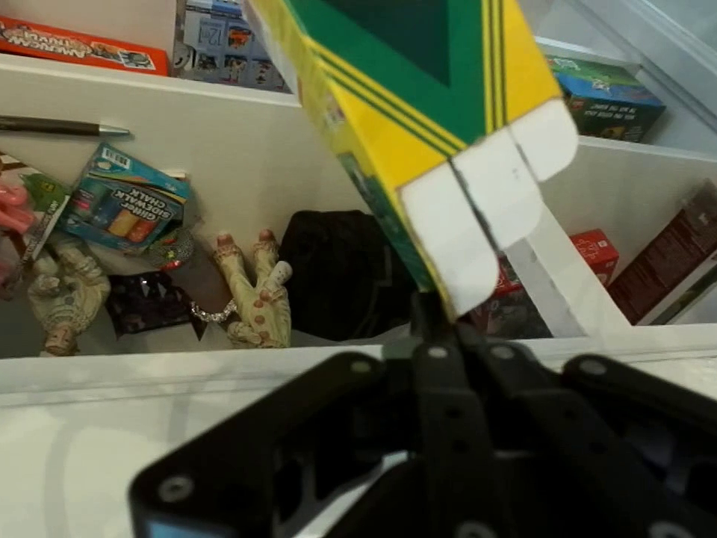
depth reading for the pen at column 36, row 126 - 17.4 in
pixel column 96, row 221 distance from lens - 20.0 in
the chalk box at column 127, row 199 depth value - 19.5 in
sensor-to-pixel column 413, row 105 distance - 5.1 in
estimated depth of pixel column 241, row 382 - 9.6 in
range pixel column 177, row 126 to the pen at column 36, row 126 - 4.4 in
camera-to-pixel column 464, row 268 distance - 5.6 in
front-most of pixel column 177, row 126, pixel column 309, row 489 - Pixel column 309, row 489
